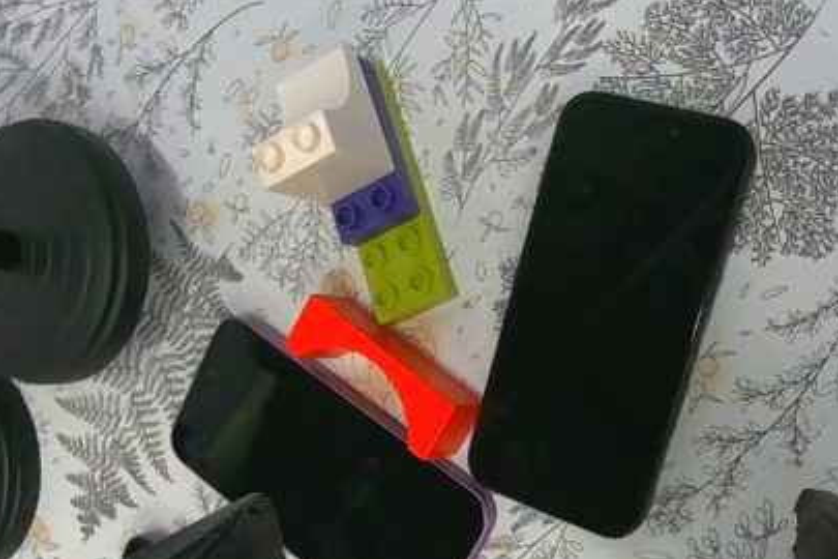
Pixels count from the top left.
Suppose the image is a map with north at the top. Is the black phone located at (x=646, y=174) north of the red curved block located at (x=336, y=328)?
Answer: yes
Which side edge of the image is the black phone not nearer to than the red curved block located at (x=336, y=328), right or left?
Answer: left
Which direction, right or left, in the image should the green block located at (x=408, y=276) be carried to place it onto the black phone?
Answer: right
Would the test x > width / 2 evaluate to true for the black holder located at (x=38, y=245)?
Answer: no
